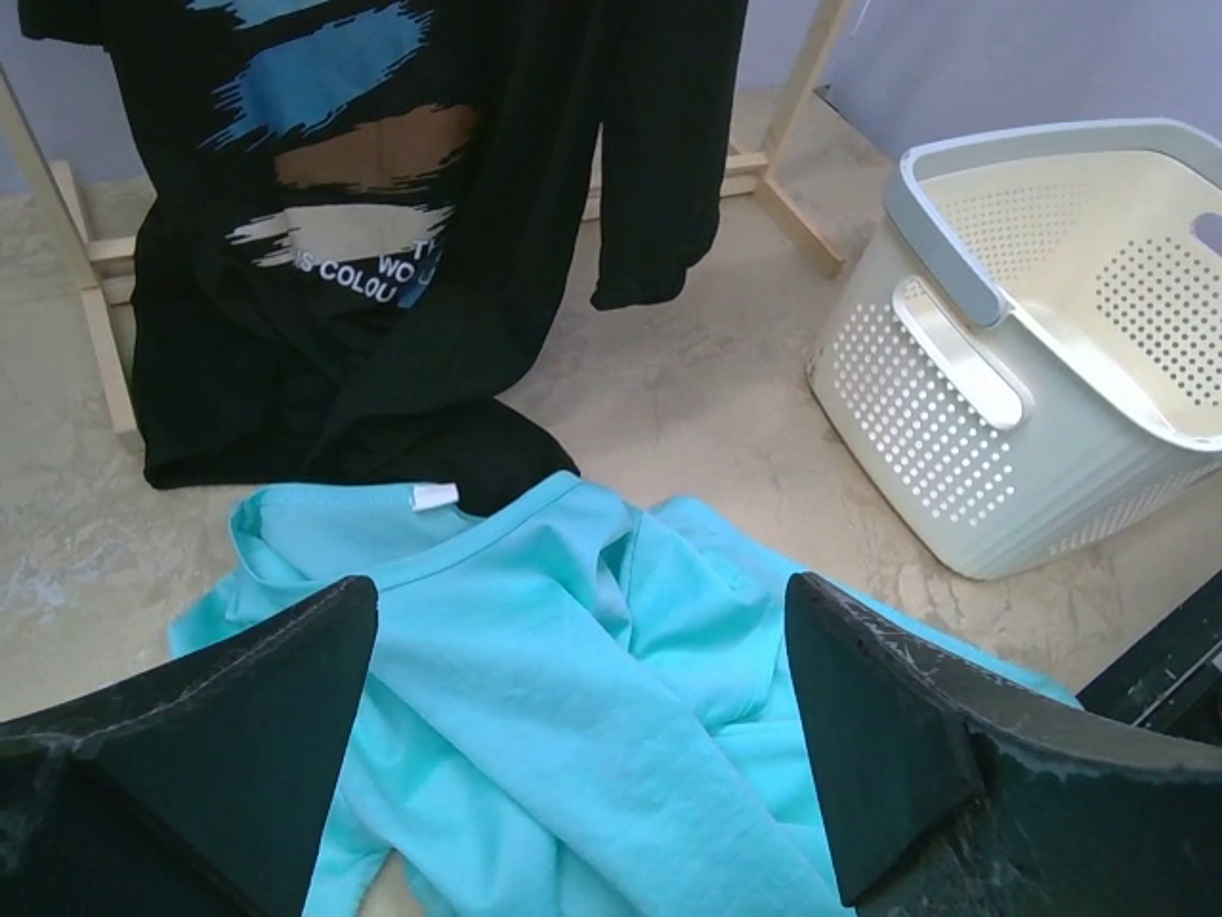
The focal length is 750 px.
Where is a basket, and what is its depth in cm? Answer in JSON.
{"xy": [1016, 367], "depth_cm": 42.4}
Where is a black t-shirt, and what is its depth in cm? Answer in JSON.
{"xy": [367, 167], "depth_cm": 44.1}
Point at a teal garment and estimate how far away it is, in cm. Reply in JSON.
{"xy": [575, 746], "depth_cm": 36.2}
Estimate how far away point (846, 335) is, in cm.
55.0
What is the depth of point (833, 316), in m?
0.566
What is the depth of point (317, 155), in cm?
45.1
